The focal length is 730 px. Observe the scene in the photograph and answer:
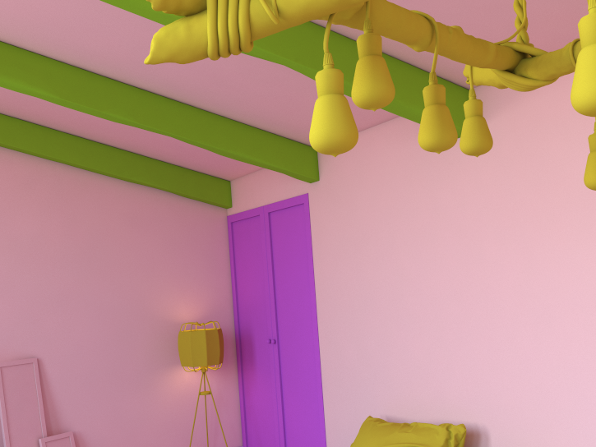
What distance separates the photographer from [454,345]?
191 inches

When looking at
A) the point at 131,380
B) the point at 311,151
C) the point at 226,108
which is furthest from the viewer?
the point at 131,380

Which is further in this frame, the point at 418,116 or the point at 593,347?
the point at 418,116

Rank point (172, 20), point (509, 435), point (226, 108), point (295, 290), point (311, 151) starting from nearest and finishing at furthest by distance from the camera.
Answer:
point (172, 20)
point (509, 435)
point (226, 108)
point (311, 151)
point (295, 290)

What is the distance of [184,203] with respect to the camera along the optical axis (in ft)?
24.9

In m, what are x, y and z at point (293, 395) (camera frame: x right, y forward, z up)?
(-0.04, 6.72, -1.60)

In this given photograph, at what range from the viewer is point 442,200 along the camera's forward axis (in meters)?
4.94

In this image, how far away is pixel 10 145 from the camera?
6.65m

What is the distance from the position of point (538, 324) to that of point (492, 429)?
78 cm

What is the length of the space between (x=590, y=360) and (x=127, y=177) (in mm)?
4745

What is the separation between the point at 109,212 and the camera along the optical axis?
23.6 ft

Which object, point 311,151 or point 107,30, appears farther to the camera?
point 311,151

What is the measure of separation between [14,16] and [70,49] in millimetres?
467

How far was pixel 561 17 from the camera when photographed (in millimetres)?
3748

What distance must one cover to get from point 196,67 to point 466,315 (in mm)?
2441

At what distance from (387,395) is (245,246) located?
8.55 ft

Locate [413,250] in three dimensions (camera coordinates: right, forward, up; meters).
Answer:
(0.82, 5.19, -0.19)

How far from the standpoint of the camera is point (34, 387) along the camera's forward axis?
6551 mm

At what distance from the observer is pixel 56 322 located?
6.80m

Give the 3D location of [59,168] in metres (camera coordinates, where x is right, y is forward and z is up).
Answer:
(-2.30, 6.99, 0.53)

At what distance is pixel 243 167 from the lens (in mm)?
7166

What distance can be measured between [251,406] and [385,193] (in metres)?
3.15

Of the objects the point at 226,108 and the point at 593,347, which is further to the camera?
the point at 226,108
